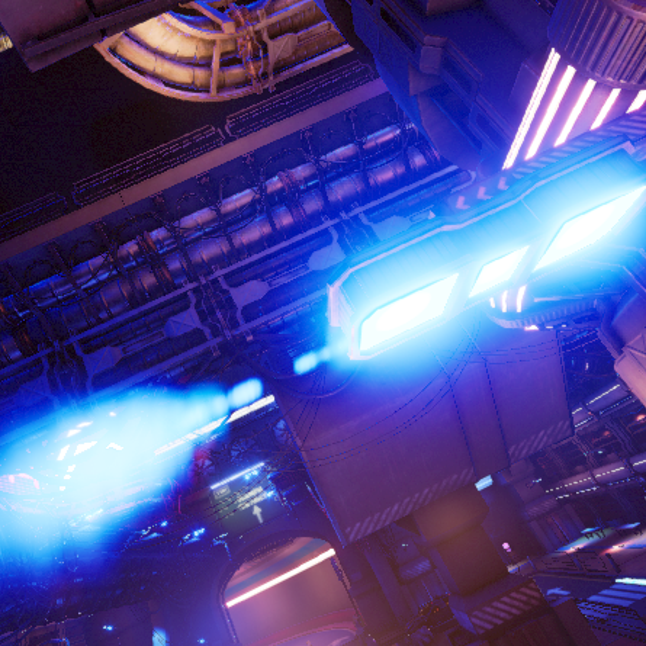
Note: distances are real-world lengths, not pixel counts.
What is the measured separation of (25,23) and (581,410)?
38386 millimetres

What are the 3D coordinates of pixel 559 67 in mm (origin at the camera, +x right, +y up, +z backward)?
(1503, 1618, -3378)

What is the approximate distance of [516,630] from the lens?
50.6ft

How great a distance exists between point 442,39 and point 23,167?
7208 cm

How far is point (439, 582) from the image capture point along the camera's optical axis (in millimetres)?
38954

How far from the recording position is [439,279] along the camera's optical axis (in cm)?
97

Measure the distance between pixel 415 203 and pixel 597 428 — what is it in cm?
2884

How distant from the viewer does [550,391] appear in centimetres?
1818

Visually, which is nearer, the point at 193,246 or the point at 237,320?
the point at 237,320

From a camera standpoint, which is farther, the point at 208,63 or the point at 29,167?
the point at 29,167

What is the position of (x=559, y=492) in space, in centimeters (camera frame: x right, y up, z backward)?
(2117, -1554, -4258)

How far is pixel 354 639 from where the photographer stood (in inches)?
1645

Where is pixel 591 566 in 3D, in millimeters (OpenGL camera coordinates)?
(17086, -15747, -29846)

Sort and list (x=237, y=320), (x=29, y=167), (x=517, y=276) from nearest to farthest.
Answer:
(x=517, y=276) < (x=237, y=320) < (x=29, y=167)

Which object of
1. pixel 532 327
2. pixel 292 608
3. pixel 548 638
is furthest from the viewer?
pixel 292 608

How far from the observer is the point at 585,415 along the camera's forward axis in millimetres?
35096

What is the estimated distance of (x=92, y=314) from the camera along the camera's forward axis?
14.6m

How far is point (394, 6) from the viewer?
5.79m

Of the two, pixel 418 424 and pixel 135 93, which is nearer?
pixel 418 424

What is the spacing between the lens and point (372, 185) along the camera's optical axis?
1668cm

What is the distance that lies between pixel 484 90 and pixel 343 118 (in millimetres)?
11208

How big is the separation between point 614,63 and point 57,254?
14.3 m

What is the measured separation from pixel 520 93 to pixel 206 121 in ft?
241
